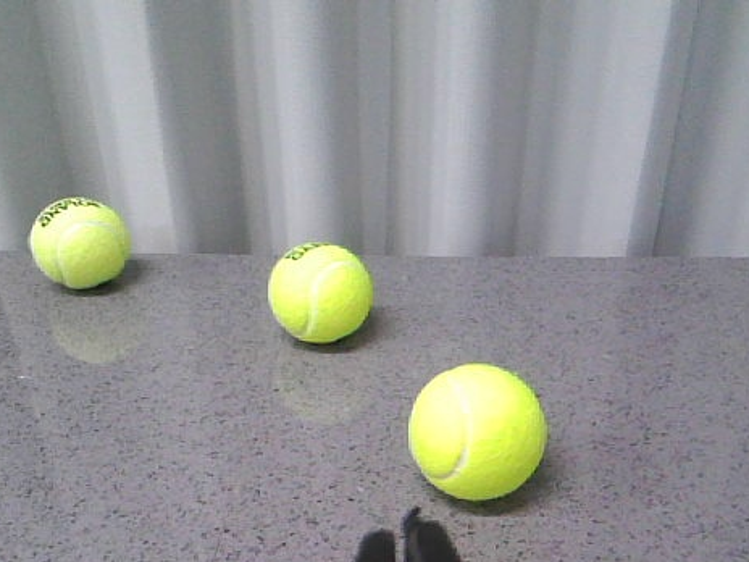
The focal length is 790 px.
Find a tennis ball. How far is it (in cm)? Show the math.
Location: (477, 430)
Edges: (409, 432), (548, 432)
Apparent span = 548 - 409 = 139 px
Real span ≈ 6.7 cm
Distance from the camera = focal length * real span / apparent span = 790 * 6.7 / 139 = 38.1 cm
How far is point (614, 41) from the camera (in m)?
0.606
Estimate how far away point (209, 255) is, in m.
0.689
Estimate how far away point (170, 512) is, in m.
0.389
